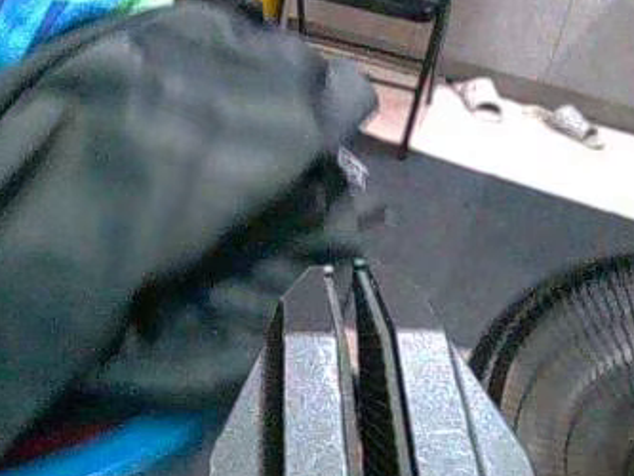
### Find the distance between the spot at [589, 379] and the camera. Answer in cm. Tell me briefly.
The spot at [589, 379] is at a depth of 56 centimetres.

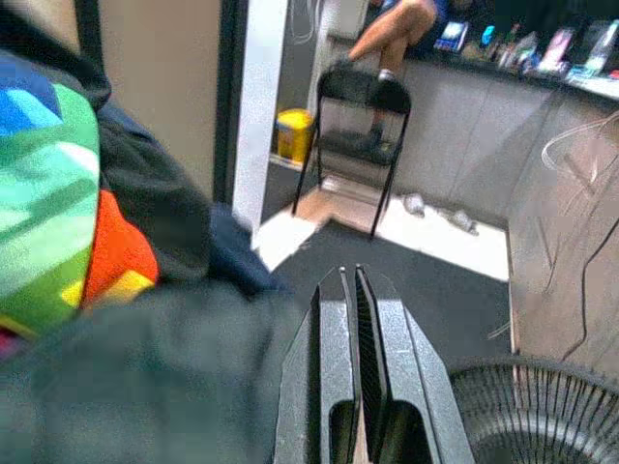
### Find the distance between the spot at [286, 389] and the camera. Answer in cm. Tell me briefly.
The spot at [286, 389] is at a depth of 7 centimetres.

